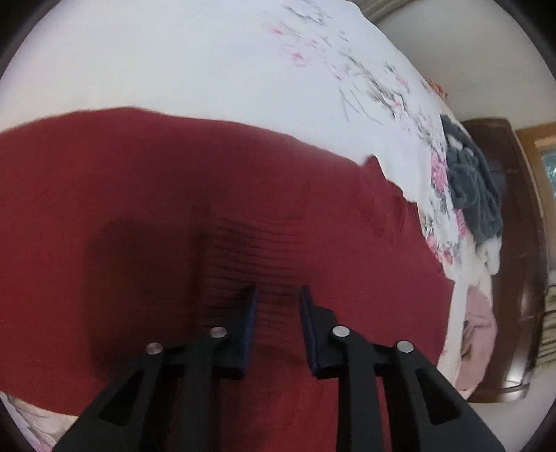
Query: am i right that the spot at pixel (317, 113) is further from camera than the spot at pixel (135, 277)
Result: Yes
Query: Which is closer: the spot at pixel (135, 165), the spot at pixel (408, 225)?
Result: The spot at pixel (135, 165)
Query: which is deeper the spot at pixel (105, 201) or the spot at pixel (284, 177)
Result: The spot at pixel (284, 177)
